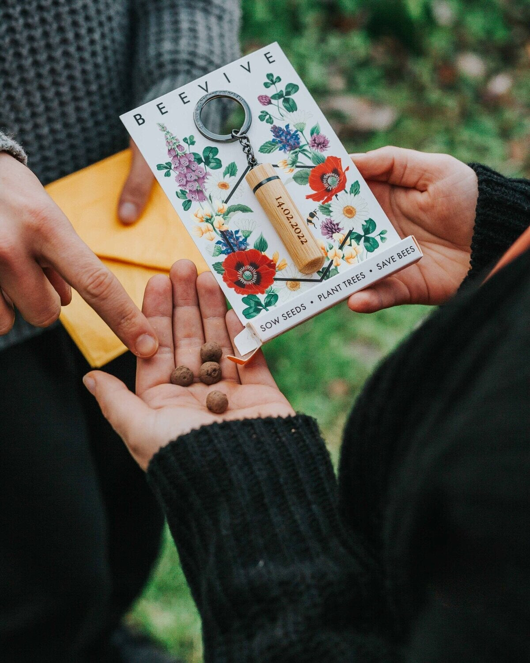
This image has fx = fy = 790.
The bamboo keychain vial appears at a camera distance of 16.0 inches.
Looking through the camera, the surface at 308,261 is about 15.8 inches away.
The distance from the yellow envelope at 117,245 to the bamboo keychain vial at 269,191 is 3.9 inches.
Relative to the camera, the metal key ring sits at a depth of 16.5 inches.
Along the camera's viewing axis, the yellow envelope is 17.7 inches out.
